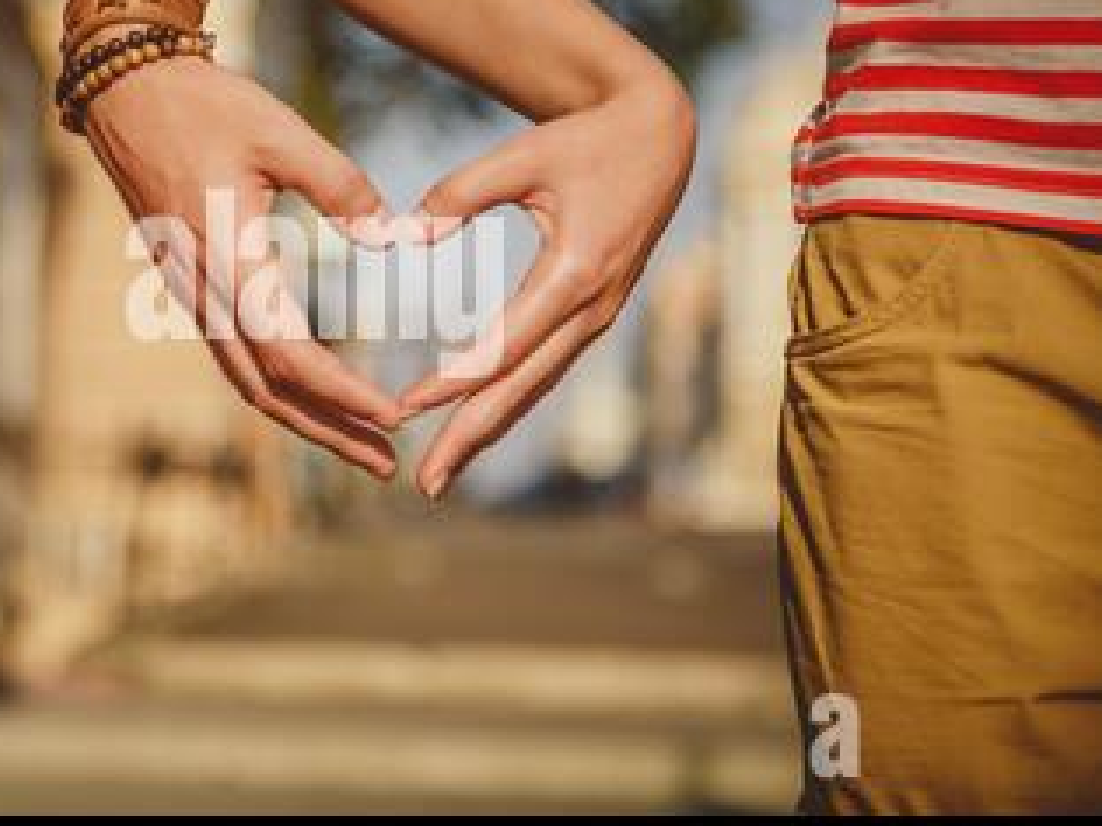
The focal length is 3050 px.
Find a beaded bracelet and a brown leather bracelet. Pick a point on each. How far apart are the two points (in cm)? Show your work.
Beaded bracelet: at (120, 64), depth ≈ 118.9 cm
Brown leather bracelet: at (127, 5), depth ≈ 120.3 cm
Gap in the image plane ≈ 2.5 cm
Depth gap = 120.3 − 118.9 = 1.4 cm
Straight-line distance = √(gap in the image plane² + depth gap²) = √(2.5² + 1.4²) = 2.9 cm
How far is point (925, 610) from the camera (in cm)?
127.2
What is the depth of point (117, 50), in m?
1.192
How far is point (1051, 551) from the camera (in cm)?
126.3
